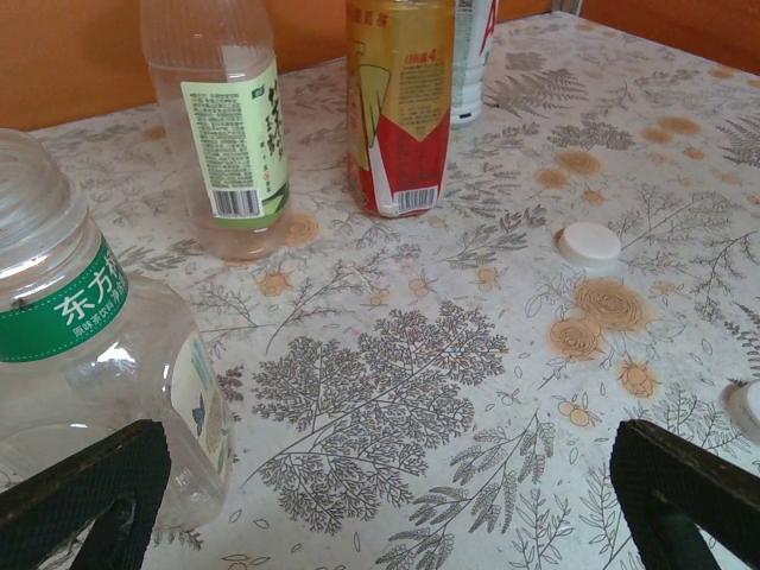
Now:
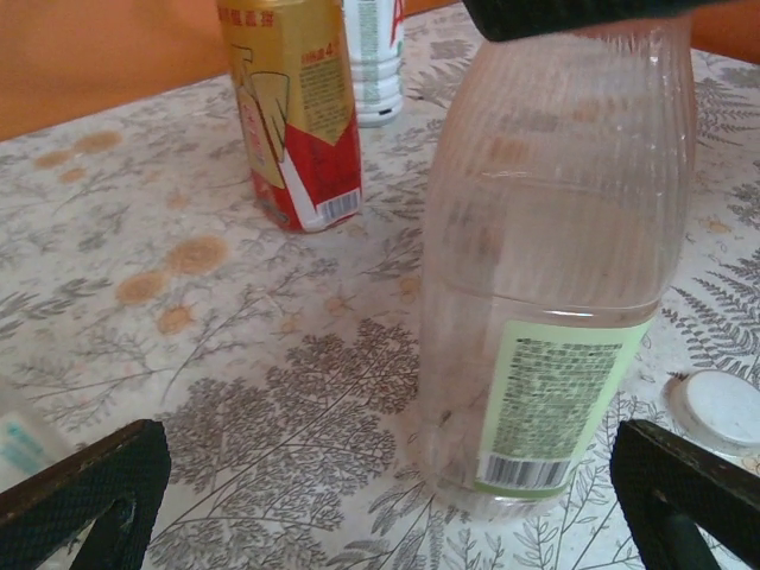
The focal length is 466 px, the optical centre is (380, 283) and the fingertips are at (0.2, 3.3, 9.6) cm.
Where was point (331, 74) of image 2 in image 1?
[431, 77]
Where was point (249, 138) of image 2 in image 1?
[350, 121]
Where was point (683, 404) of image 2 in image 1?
[742, 407]
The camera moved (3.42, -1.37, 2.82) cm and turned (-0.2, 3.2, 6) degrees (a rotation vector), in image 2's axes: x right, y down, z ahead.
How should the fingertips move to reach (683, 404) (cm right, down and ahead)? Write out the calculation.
In image 1: (742, 407)
Lens distortion: small
Without the rotation = (742, 407) rotated by (0.2, -3.2, -6) degrees = (712, 365)
Parallax in y = 365 - 404 = -39 px
Pixels from centre = 365 - 283 = 82 px
Depth = (focal length · move down - pixels from centre · move ahead) / parallax = (466 · (-1.37) - 82 · 2.82) / (-39) = (-638.42 - 231.24) / (-39) = -869.66 / (-39) = 22.3 cm
Right of the camera ≈ 14.7 cm
Down from the camera ≈ 5.9 cm
From the fingertips = (right, down, depth) - fingertips = (14.7, 5.9, 22.3) - (0.2, 3.3, 9.6) = (14.5, 2.6, 12.7) cm
Between the fingers? no
